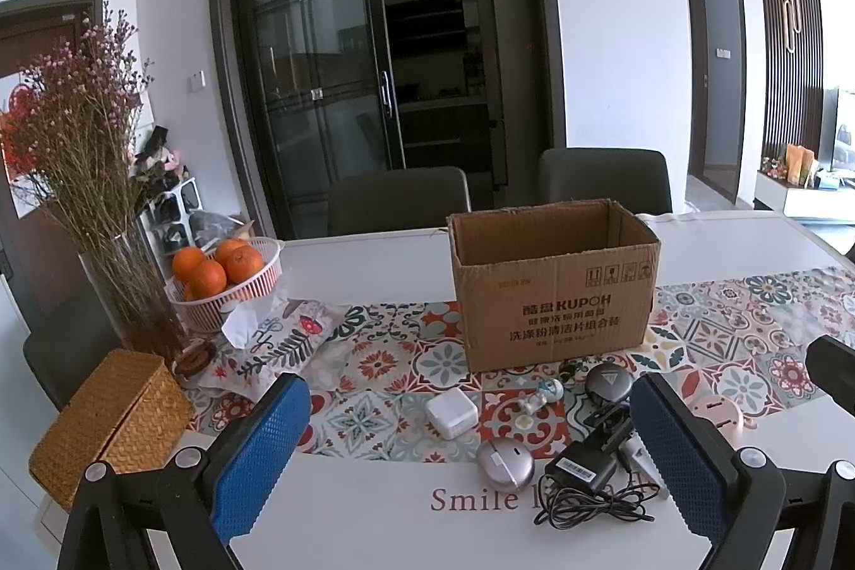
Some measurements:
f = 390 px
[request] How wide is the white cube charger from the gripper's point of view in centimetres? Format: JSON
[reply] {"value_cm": 4.7}
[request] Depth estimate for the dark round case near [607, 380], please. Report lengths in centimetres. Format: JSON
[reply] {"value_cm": 39.7}
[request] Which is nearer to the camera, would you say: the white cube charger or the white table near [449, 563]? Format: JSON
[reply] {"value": "white table"}
